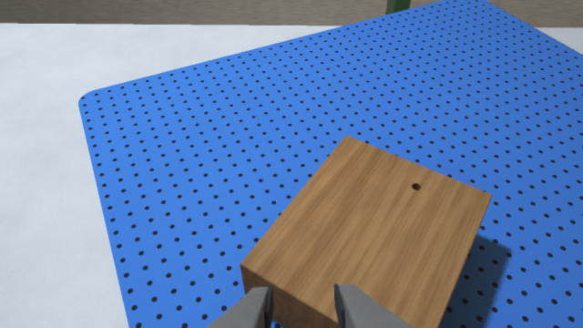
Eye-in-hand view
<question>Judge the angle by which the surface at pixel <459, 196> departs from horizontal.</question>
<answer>Approximately 0°.</answer>
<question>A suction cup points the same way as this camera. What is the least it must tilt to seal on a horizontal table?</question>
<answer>Approximately 44°.</answer>
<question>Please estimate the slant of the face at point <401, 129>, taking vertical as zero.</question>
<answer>Approximately 90°.</answer>
